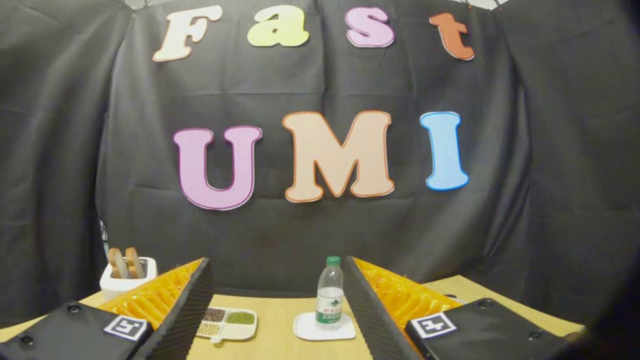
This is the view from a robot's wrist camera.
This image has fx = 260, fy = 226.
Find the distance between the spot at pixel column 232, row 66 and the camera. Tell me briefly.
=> 84.8 cm.
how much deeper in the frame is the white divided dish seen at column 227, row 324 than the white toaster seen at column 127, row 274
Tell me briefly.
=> Around 6.9 cm, I think.
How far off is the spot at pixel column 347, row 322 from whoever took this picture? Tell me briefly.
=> About 57.5 cm.
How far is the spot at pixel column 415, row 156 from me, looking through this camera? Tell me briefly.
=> Depth: 85.0 cm.
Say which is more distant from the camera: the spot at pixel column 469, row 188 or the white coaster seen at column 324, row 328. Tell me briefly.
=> The spot at pixel column 469, row 188 is deeper.
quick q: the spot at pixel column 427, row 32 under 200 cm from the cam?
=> yep
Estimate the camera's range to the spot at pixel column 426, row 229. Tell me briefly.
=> 83.4 cm from the camera.
